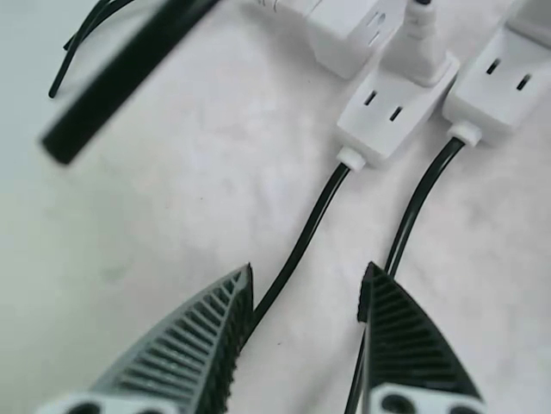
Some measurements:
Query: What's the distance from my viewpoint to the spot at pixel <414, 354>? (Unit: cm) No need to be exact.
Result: 9 cm
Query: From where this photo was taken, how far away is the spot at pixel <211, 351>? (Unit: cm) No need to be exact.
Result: 9 cm
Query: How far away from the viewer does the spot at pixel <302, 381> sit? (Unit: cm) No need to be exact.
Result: 15 cm
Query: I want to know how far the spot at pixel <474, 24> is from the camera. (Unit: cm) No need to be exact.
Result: 15 cm
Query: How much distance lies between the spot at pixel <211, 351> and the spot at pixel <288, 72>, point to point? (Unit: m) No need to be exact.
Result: 0.12 m
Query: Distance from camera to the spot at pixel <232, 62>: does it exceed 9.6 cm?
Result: yep
